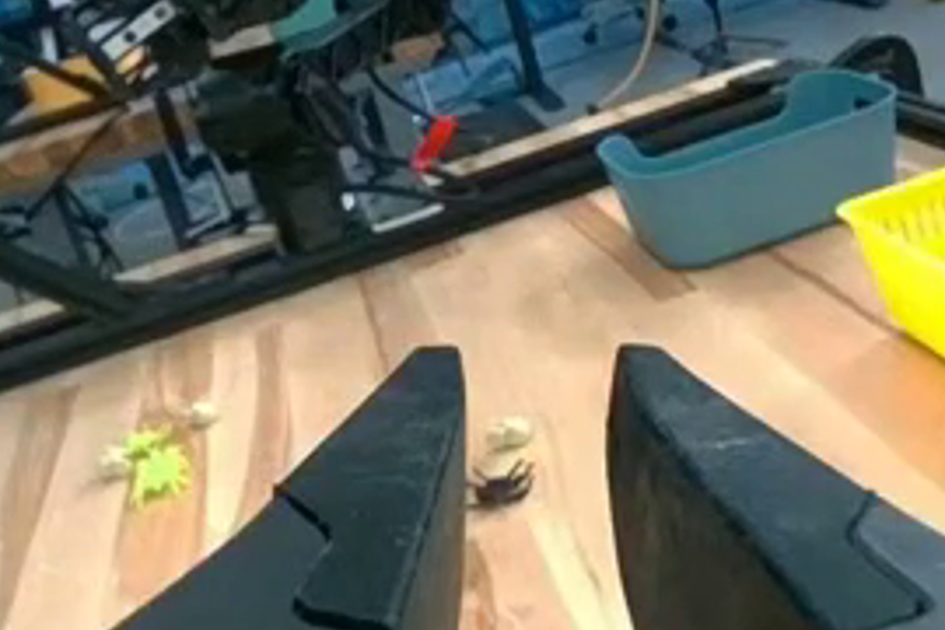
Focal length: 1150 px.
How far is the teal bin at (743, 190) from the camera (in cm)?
60.0
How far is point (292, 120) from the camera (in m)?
0.734
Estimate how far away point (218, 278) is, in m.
0.759
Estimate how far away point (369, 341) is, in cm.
61.6
